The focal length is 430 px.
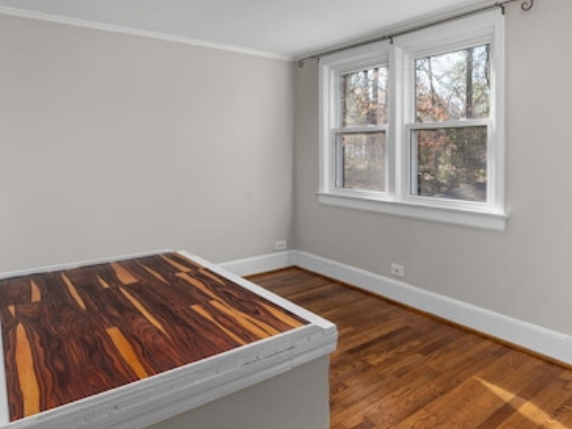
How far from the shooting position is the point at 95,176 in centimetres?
372

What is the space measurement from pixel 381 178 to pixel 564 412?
7.27 feet

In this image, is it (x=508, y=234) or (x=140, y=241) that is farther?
(x=140, y=241)

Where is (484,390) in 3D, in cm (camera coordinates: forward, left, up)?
(220, -104, -92)

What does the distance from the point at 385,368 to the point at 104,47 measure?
3.14 meters

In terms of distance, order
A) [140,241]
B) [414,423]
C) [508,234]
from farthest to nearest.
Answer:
[140,241] > [508,234] > [414,423]

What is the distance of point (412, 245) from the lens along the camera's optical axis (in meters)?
3.33

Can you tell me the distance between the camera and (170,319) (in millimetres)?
1547

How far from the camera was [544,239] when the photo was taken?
7.86 feet

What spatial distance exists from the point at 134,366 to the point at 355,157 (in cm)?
306

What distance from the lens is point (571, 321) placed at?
2314mm

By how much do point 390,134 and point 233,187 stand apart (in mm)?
1652

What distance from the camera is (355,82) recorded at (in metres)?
3.91

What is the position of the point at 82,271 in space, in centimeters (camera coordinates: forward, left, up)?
(210, 84, -23)

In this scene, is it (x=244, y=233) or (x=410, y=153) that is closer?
(x=410, y=153)

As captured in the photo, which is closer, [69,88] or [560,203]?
[560,203]

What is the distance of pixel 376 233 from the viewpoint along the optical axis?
12.1ft

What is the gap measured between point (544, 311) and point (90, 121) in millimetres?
3515

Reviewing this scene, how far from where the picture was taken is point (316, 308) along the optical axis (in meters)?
3.51

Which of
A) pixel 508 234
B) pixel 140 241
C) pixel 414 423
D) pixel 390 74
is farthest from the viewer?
pixel 140 241

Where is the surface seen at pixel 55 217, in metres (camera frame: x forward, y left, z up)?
(3.62, 1.65, 0.00)

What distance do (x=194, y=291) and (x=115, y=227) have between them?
227 centimetres

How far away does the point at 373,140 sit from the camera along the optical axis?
376cm
